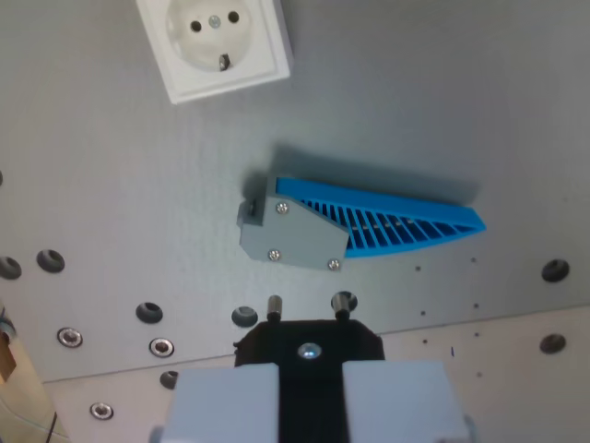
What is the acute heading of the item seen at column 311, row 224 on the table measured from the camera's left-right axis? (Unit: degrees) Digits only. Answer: 10
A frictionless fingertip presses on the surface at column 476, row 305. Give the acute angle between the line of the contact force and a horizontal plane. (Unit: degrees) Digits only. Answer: 90
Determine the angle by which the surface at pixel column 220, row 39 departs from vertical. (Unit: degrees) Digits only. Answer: 83
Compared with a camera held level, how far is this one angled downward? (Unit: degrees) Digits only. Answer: 64
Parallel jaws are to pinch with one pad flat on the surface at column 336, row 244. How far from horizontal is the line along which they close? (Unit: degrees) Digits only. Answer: 87
